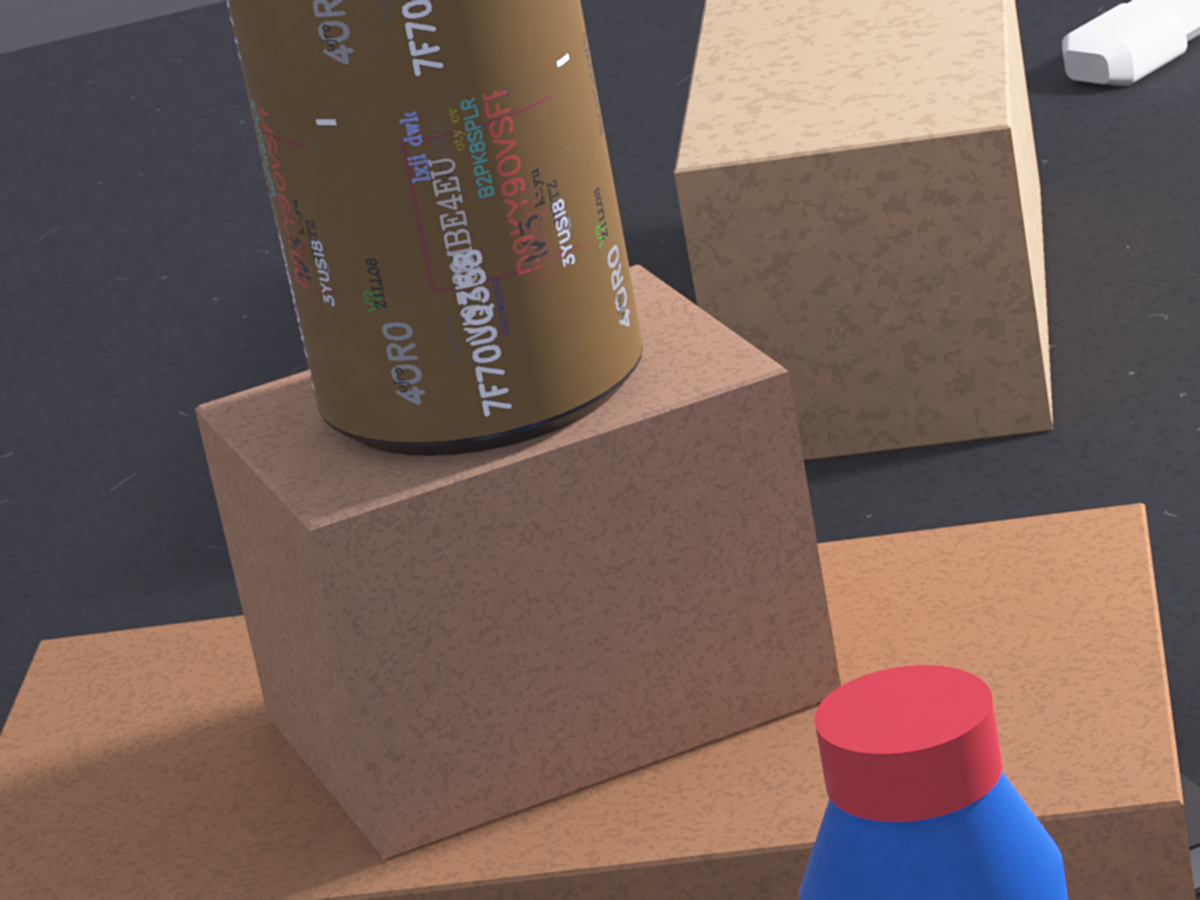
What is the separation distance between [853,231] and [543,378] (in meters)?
0.25

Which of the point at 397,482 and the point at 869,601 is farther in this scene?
the point at 869,601

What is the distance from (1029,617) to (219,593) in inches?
10.36

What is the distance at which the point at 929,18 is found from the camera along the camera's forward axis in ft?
3.44

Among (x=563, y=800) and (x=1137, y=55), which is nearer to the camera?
(x=563, y=800)

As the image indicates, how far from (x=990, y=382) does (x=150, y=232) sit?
360mm

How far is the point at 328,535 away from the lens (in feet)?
2.42

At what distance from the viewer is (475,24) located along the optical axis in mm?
718

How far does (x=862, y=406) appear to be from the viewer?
1.00m

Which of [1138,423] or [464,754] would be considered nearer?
[464,754]

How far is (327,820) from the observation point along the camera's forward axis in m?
0.79

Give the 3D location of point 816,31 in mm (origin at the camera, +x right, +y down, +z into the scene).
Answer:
(59, -113, 1056)

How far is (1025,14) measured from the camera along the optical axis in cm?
130.0

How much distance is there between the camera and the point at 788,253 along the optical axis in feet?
3.23

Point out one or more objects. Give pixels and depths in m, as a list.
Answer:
- plug (1130, 41): 1.214 m

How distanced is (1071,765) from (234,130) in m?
0.64

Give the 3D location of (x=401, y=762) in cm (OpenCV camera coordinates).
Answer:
(-3.9, 6.1, 76.1)

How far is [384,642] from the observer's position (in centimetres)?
75.1
